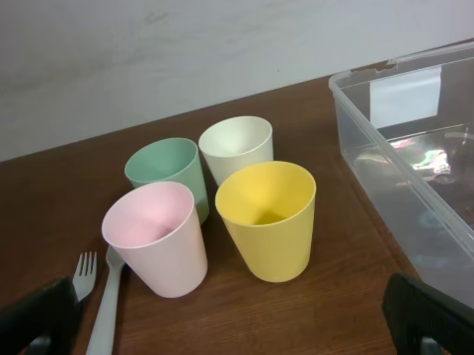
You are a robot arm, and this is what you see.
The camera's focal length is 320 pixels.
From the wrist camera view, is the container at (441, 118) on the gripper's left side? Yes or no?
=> No.
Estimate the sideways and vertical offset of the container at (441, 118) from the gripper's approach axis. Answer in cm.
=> Move the gripper 24.9 centimeters right and 3.3 centimeters down.
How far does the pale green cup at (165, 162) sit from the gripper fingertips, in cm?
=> It measures 28.7 centimeters.
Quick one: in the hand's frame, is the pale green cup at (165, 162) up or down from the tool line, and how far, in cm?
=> It's 7.2 centimeters down in the gripper's frame.
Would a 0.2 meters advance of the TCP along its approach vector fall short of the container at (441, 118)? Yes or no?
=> Yes.
